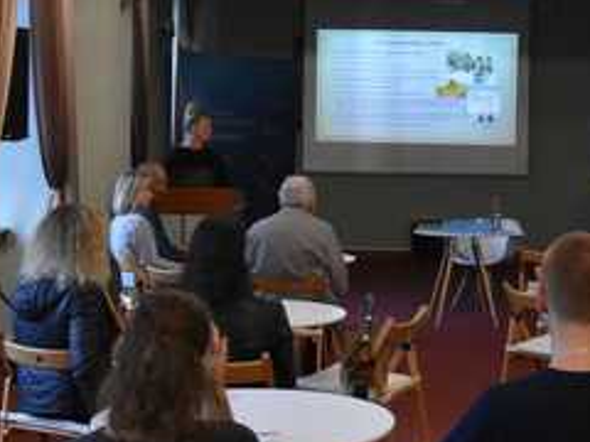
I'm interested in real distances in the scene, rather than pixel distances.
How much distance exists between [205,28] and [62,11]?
6254 mm

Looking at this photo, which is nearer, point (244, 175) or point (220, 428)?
point (220, 428)

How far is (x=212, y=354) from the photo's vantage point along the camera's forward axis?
8.15 ft

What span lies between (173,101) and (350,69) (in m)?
2.13

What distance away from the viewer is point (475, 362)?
7206mm

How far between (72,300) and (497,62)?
9422 millimetres

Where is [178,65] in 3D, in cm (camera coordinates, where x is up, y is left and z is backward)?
(152, 113, -1156)

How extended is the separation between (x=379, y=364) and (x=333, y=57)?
896 centimetres

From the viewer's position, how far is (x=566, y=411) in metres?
2.15

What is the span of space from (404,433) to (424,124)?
7.44 metres

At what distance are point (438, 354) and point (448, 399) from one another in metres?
1.25

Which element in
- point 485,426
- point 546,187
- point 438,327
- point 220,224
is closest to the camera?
point 485,426

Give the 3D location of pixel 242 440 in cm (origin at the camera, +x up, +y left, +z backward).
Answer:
(-42, 10, -229)

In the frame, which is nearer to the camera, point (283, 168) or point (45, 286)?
point (45, 286)

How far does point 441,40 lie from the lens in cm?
1269

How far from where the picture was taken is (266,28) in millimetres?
13980

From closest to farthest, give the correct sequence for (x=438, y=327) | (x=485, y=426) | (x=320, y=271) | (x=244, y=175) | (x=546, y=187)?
(x=485, y=426) < (x=320, y=271) < (x=438, y=327) < (x=244, y=175) < (x=546, y=187)

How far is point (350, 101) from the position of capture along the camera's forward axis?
12692mm

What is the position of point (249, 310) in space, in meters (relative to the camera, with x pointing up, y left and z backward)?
(-0.28, 0.14, -3.80)

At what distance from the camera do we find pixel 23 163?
7.50 metres

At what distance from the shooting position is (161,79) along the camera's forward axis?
11207mm

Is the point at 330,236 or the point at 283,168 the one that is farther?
the point at 283,168

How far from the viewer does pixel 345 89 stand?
41.7 ft
